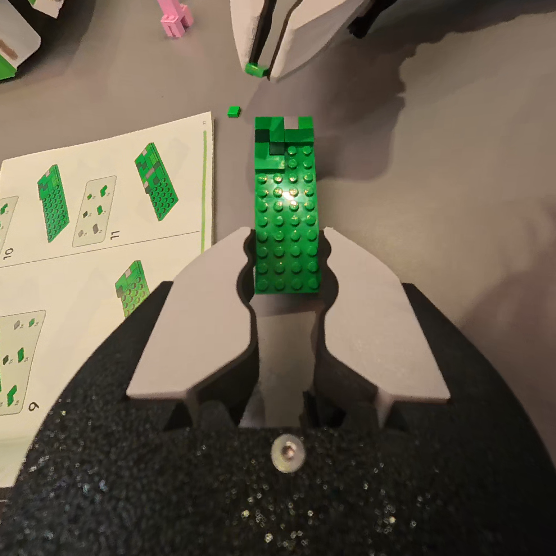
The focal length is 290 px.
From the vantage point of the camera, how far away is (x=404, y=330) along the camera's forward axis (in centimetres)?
7.9

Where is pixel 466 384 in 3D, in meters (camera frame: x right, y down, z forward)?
(0.043, 0.023, 0.066)

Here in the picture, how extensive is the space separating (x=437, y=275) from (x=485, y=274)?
0.022 m

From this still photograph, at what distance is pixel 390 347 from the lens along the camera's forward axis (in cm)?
7.4

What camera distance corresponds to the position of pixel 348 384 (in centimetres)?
7.1

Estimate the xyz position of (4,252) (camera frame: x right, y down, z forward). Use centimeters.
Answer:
(-18.8, -1.9, 20.5)

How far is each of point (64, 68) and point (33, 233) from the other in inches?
7.42

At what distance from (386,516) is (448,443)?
2.0cm

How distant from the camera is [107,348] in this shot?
0.246 ft

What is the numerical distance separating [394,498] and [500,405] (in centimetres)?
3.3

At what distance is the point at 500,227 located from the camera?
0.144m

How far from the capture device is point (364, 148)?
0.175 m

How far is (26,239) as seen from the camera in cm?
20.5

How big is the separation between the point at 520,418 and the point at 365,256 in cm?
6.0

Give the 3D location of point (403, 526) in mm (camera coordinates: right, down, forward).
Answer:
(18, 36, 45)

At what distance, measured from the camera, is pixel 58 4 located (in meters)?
0.248

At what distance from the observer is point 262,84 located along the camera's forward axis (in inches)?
8.31
